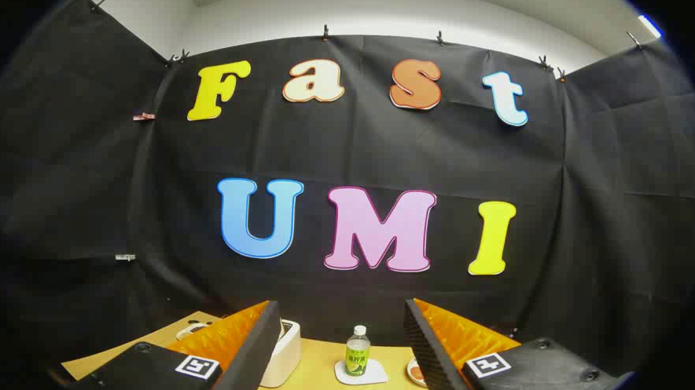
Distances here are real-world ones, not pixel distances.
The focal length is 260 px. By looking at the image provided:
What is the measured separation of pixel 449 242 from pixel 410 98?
62.4 cm

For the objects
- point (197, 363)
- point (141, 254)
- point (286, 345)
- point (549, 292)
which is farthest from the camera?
point (141, 254)

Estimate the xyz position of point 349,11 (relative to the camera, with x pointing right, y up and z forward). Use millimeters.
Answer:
(12, 1085, 996)

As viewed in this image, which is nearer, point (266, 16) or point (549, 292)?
point (549, 292)

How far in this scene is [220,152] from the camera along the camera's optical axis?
0.94 m

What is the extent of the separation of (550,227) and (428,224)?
56.1 cm

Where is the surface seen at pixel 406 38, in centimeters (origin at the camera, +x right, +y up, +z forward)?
(26.0, 79.8, 92.3)

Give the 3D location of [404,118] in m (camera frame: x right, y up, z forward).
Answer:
(0.206, 0.318, 0.882)

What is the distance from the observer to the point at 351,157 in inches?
34.89

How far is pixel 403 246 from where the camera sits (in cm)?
84.6

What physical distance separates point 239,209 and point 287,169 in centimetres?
25.4

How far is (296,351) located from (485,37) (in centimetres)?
170.1

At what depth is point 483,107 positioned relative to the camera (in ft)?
2.83

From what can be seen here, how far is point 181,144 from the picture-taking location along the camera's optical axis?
962 millimetres

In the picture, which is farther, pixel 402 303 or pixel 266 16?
pixel 266 16

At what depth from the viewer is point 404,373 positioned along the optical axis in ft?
1.83

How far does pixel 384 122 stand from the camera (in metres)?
0.89

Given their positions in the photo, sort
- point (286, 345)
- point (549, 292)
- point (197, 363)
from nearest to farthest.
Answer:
point (197, 363)
point (286, 345)
point (549, 292)

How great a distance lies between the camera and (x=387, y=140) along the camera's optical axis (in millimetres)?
880

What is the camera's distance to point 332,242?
871 mm

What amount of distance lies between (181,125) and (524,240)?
1.57 m

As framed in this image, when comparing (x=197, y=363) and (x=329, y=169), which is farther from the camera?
(x=329, y=169)

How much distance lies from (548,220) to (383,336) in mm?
845
